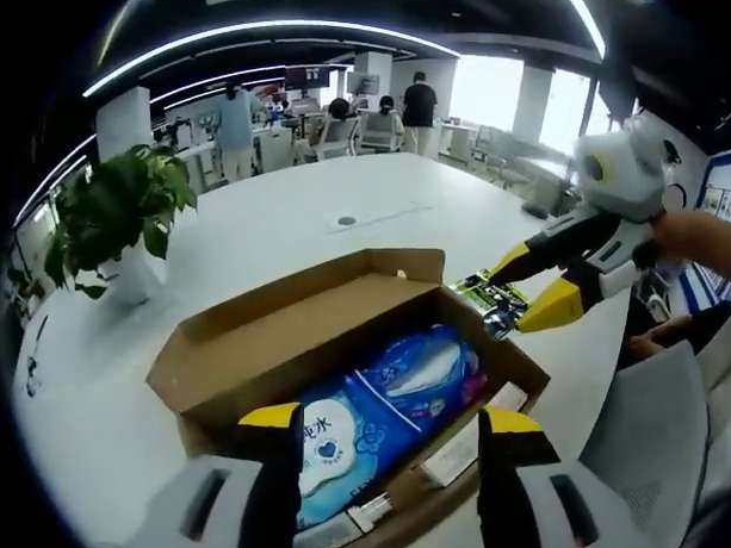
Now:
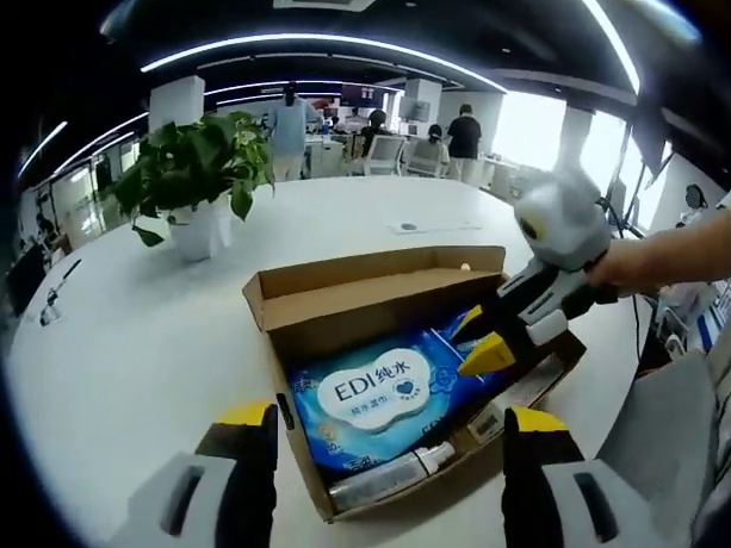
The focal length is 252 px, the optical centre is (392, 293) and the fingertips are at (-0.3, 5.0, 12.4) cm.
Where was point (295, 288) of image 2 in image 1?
[221, 329]
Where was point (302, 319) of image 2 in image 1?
[214, 393]
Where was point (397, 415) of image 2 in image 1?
[322, 480]
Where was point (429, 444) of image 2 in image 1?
[362, 502]
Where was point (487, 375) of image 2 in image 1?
[424, 421]
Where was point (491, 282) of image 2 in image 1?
[429, 299]
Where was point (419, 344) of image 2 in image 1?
[342, 393]
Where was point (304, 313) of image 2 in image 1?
[220, 382]
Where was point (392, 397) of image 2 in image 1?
[314, 461]
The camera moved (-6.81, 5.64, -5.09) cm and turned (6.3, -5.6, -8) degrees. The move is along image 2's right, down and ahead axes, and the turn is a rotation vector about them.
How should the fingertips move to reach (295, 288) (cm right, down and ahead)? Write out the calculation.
Match in image 1: (221, 329)
Lens distortion: too large to triangulate
Depth by eye ~ 33.7 cm
Right of the camera ~ -13.7 cm
Down from the camera ~ -0.6 cm
Offset = (right, down, depth) - fingertips = (-13.7, -0.6, 33.7) - (-0.3, 5.0, 12.4) = (-13.4, -5.6, 21.3) cm
Between the fingers? no
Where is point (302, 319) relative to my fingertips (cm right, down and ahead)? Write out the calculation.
Match in image 1: (214, 393)
Lens distortion: too large to triangulate
Depth by eye ~ 20.5 cm
Right of the camera ~ -7.7 cm
Down from the camera ~ 2.3 cm
Offset = (right, down, depth) - fingertips = (-7.7, 2.3, 20.5) - (-0.3, 5.0, 12.4) = (-7.4, -2.7, 8.1) cm
Between the fingers? no
